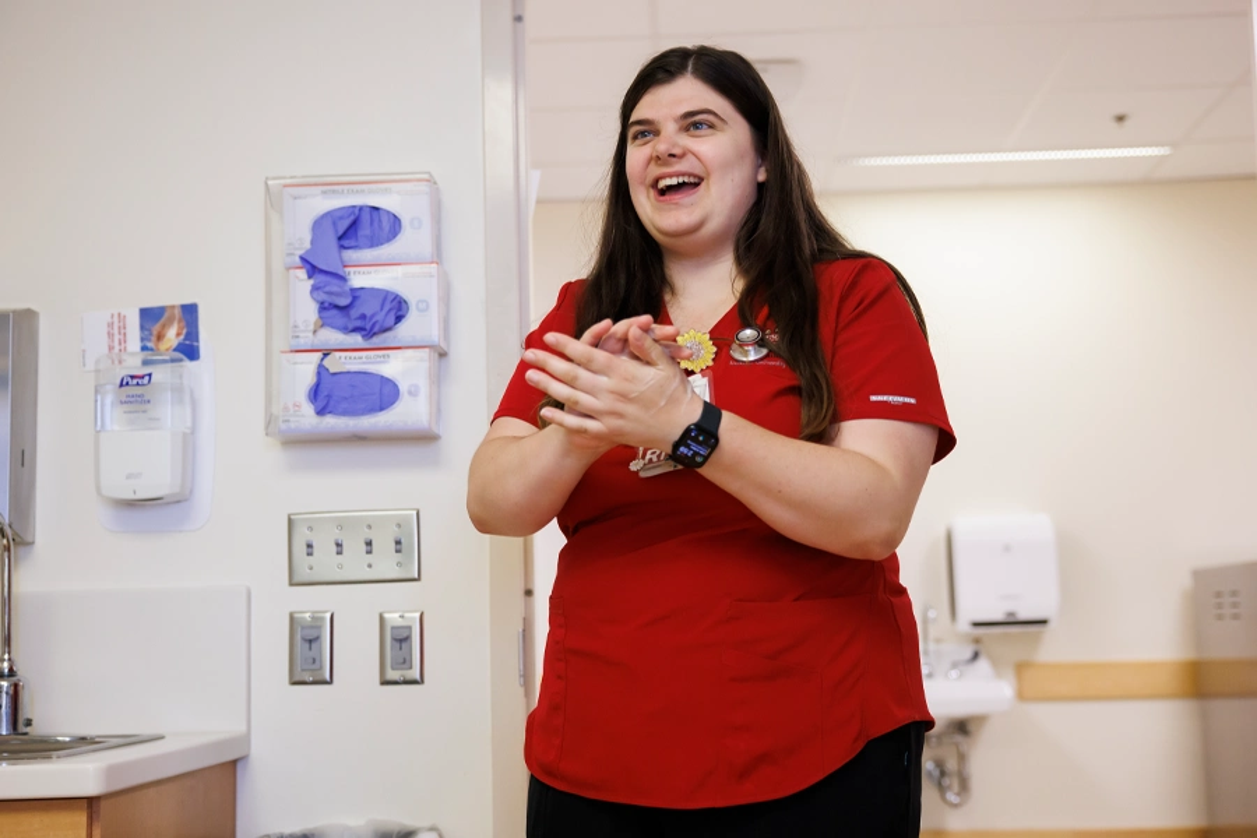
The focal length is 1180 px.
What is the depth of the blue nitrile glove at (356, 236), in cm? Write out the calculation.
Opposite edges: (384, 208), (316, 301)
True size ≈ 19.2 cm
Apparent size = √((384 − 316)² + (301 − 208)²) = 115 px
Depth = focal length × true size ÷ apparent size = 1180 × 19.2 ÷ 115 = 197.0 cm
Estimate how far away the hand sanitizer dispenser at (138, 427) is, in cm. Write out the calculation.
Opposite edges: (143, 351), (143, 501)
True size ≈ 25.1 cm
Apparent size = 501 − 351 = 150 px
Depth = focal length × true size ÷ apparent size = 1180 × 25.1 ÷ 150 = 197.5 cm
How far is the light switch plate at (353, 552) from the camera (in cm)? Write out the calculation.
Opposite edges: (288, 549), (419, 546)
True size ≈ 22.0 cm
Apparent size = √((419 − 288)² + (549 − 546)²) = 131 px
Depth = focal length × true size ÷ apparent size = 1180 × 22.0 ÷ 131 = 198.2 cm
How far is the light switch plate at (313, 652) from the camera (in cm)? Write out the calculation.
Opposite edges: (311, 611), (310, 684)
True size ≈ 12.0 cm
Apparent size = √((311 − 310)² + (684 − 611)²) = 73 px
Depth = focal length × true size ÷ apparent size = 1180 × 12.0 ÷ 73 = 194.0 cm
